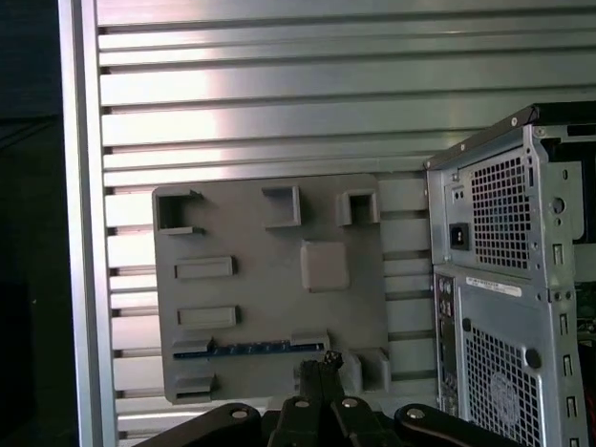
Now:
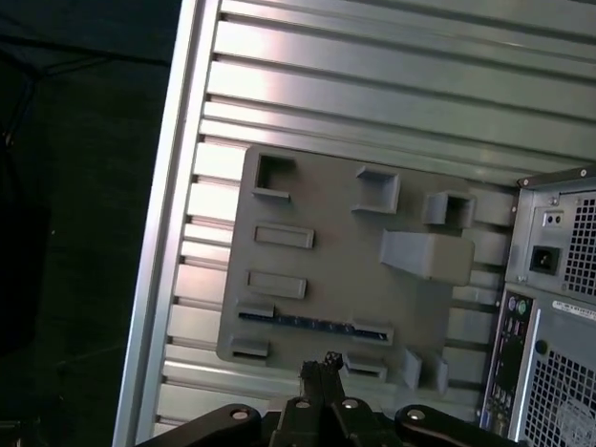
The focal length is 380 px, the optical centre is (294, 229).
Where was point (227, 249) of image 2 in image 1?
[155, 293]
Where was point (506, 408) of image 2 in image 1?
[455, 391]
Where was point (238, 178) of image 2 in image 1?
[150, 221]
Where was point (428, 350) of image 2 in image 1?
[370, 349]
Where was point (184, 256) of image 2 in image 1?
[116, 309]
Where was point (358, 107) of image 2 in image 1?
[252, 127]
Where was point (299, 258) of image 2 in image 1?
[225, 286]
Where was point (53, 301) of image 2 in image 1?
[46, 370]
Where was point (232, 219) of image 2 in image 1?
[153, 262]
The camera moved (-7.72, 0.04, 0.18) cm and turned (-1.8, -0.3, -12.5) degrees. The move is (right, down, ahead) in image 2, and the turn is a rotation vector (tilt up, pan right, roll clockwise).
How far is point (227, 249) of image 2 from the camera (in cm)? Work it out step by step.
Same point in image 1: (155, 293)
Lens distortion: small
Corrected for the turn = (155, 293) rotated by (1.8, 0.3, 12.5) degrees = (149, 250)
Shift in x = 149 - 227 = -78 px
Pixels from centre = 149 - 294 = -145 px
Depth = (focal length * move right - pixels from centre * move ahead) / shift = (380 * (-7.72) - (-145) * 0.18) / (-78) = (-2933.6 - (-26.1)) / (-78) = -2907.5 / (-78) = 37.3 cm
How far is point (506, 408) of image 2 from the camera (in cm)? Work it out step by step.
Same point in image 1: (455, 391)
Lens distortion: small
Corrected for the turn = (455, 391) rotated by (1.8, 0.3, 12.5) degrees = (418, 408)
Shift in x = 418 - 506 = -88 px
Pixels from centre = 418 - 294 = 124 px
Depth = (focal length * move right - pixels from centre * move ahead) / shift = (380 * (-7.72) - 124 * 0.18) / (-88) = (-2933.6 - 22.32) / (-88) = -2955.92 / (-88) = 33.6 cm
